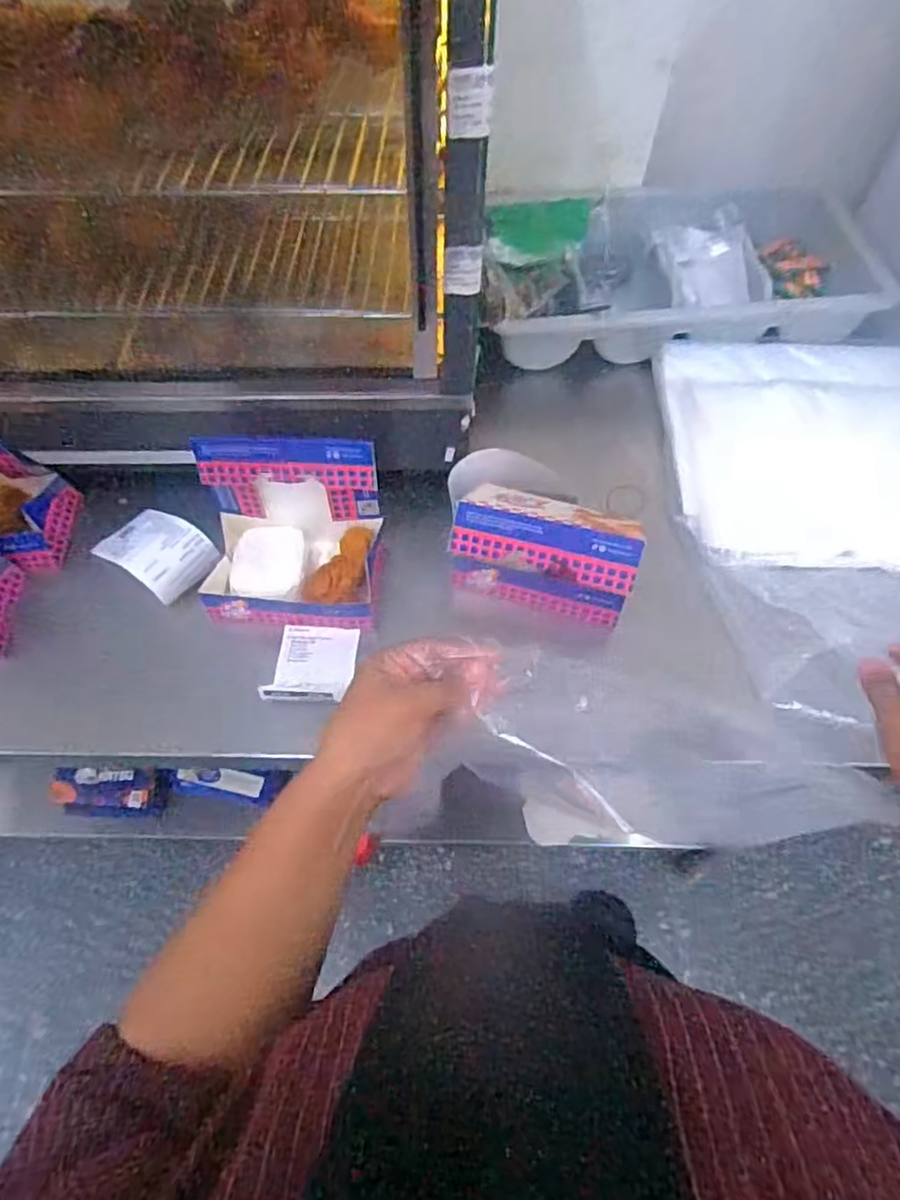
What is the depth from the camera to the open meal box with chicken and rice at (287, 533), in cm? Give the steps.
Edge pixels: (287, 438), (287, 624)
Real span across the line of sight ~ 18.9 cm
Span in the image = 624 - 438 = 186 px
Focal length ~ 680 px
Depth = focal length * real span / span in the image = 680 * 18.9 / 186 = 69.1 cm
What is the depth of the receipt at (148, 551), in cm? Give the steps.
Edge pixels: (123, 526), (203, 581)
Real span across the line of sight ~ 10.7 cm
Span in the image = sqrt((203 - 123)**2 + (581 - 526)**2) = 97 px
Depth = focal length * real span / span in the image = 680 * 10.7 / 97 = 75.0 cm
